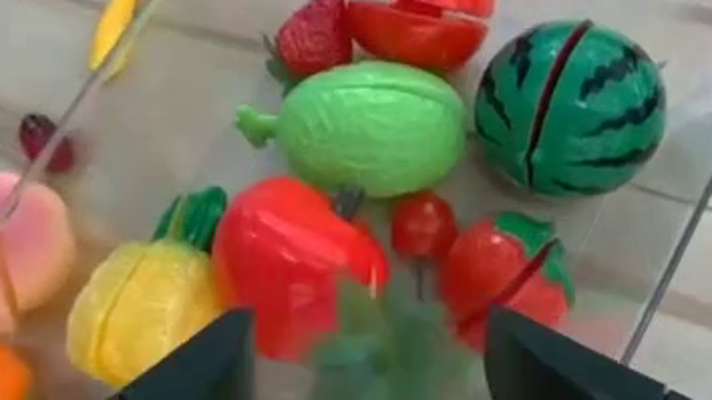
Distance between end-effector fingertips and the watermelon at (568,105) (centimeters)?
That's about 12.9 cm.

